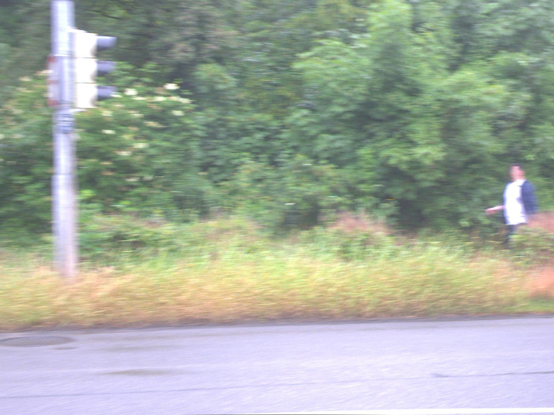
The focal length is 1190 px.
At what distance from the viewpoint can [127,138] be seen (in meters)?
20.9

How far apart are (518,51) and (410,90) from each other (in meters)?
4.10

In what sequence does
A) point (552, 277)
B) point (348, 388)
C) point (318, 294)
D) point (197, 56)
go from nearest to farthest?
point (348, 388), point (318, 294), point (552, 277), point (197, 56)

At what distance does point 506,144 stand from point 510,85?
77.2 inches

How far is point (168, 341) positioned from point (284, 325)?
1.31 metres

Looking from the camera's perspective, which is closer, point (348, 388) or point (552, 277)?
point (348, 388)

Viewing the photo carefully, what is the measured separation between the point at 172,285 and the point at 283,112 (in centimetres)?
1134

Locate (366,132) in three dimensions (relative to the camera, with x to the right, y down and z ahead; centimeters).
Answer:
(157, -131, 2092)

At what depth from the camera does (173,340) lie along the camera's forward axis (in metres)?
11.9

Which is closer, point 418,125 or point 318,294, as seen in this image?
point 318,294

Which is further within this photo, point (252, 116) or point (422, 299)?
point (252, 116)

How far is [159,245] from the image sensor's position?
13.7m

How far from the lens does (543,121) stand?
21964 mm

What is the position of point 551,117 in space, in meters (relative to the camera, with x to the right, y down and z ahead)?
(5.07, -1.67, 21.94)

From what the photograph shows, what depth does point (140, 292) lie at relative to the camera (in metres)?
12.7

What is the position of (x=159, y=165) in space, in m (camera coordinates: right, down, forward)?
(-2.12, -0.74, 21.33)

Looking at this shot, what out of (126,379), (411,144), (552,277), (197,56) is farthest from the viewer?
(197,56)

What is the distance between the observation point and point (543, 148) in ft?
70.6

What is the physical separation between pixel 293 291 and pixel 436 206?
8041mm

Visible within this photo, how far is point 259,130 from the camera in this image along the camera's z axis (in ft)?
76.9

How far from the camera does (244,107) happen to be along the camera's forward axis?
75.6 ft

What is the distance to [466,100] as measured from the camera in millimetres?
19306

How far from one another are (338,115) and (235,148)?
6.74 feet
